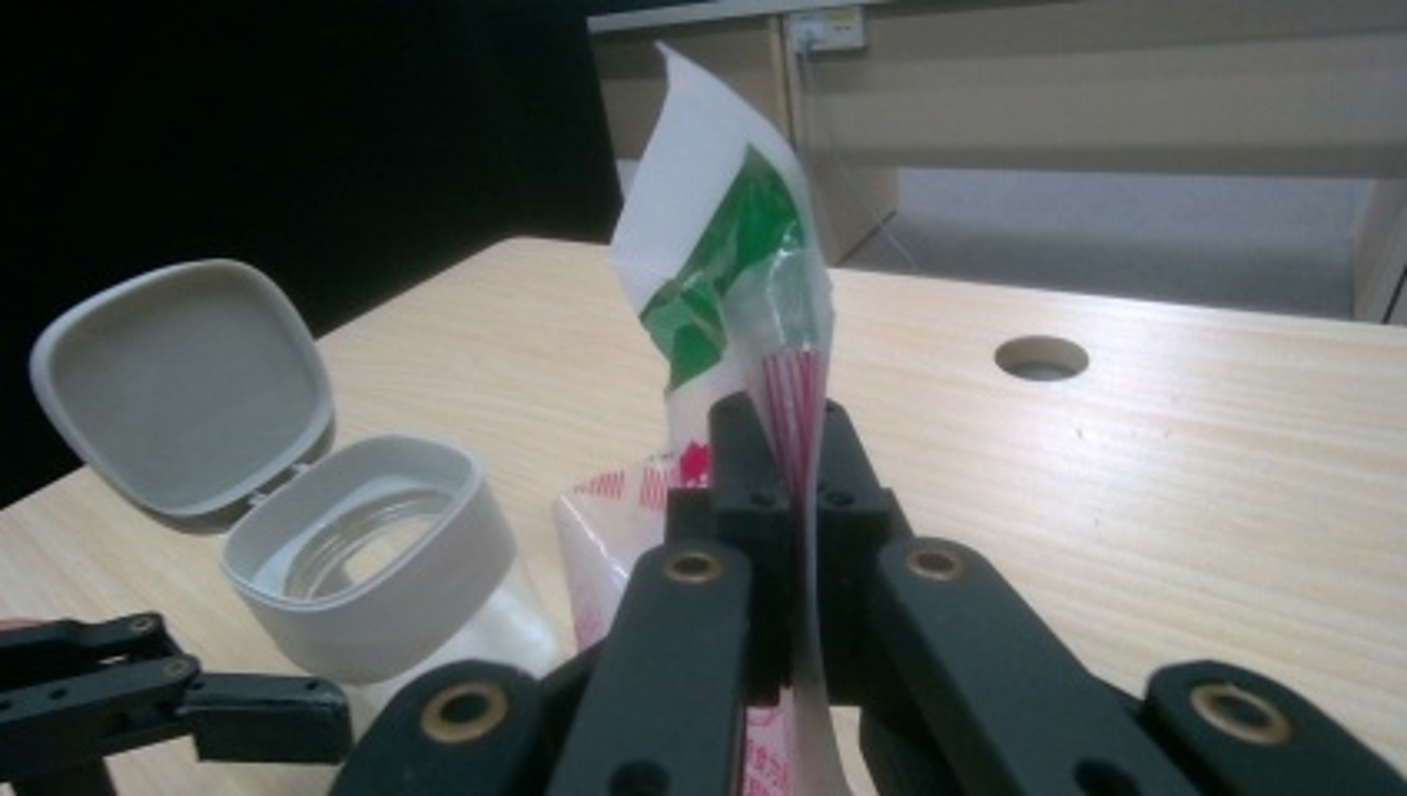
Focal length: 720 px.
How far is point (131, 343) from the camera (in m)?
0.21
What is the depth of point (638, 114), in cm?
195.9
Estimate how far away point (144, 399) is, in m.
0.22
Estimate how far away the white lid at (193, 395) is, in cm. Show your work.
True span ≈ 7.7 cm
Edge pixels: (120, 285), (256, 489)
Apparent span = √((256 − 120)² + (489 − 285)²) = 245 px
Depth = focal length × true span / apparent span = 720 × 7.7 / 245 = 22.6 cm
